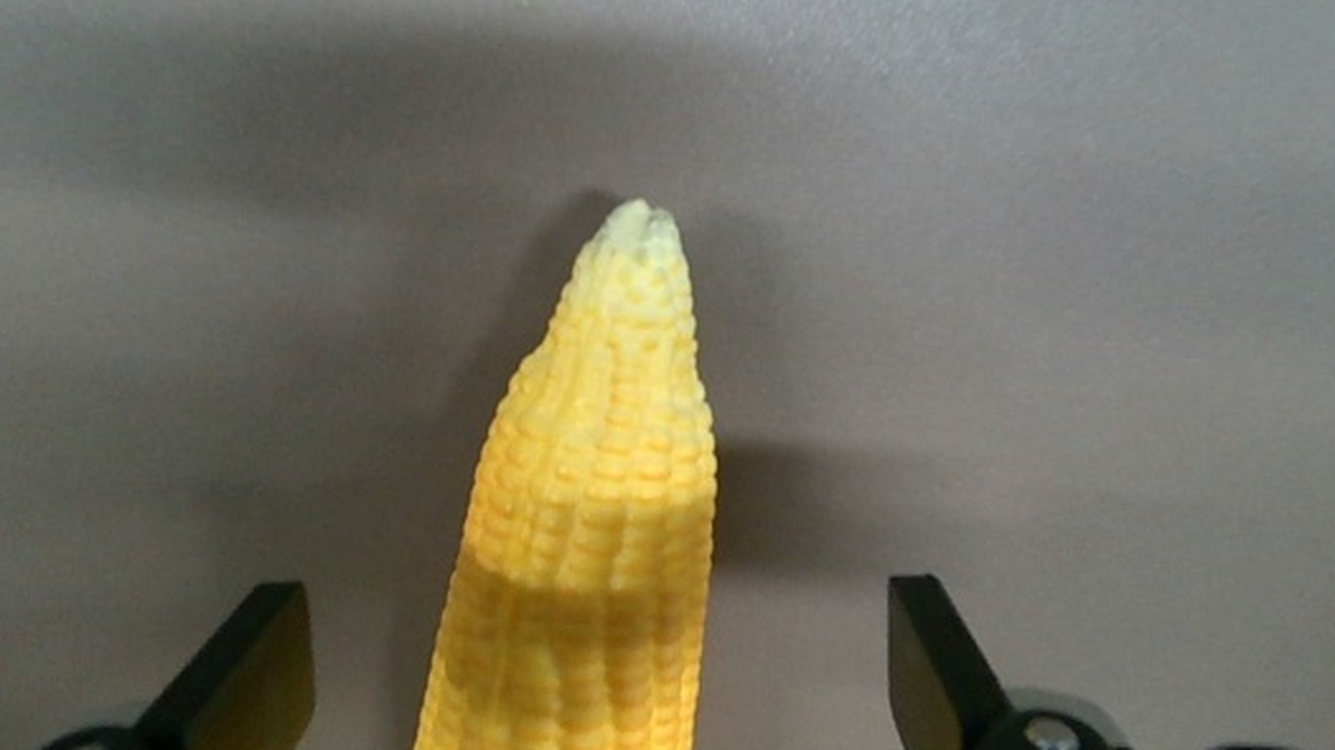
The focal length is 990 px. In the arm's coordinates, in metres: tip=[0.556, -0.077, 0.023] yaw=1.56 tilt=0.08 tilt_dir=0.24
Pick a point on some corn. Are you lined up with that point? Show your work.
Corn: pixel (555, 723)
Going straight down, the gripper lands at: (602, 590)
Gap right in the image ~ -0.007 m
Gap up in the image ~ -0.012 m
Image right, in the arm's axes = (cos(yaw), sin(yaw)) = (cos(1.56), sin(1.56)) = (0.011, 1.000)
Image up, in the arm's axes = (-sin(yaw), cos(yaw)) = (-1.000, 0.011)
Move = gap right * image right + gap up * image up = -0.007 * (0.011, 1.000) + (-0.012) * (-1.000, 0.011) = (0.012, -0.007) m
Goal = tip + move = (0.556, -0.077) + (0.012, -0.007) = (0.568, -0.084) m
Distance to move = sqrt(0.012**2 + (-0.007)**2) = 0.014 m
Lined up (within 0.02 m)? 0.014 < 0.02, so yes
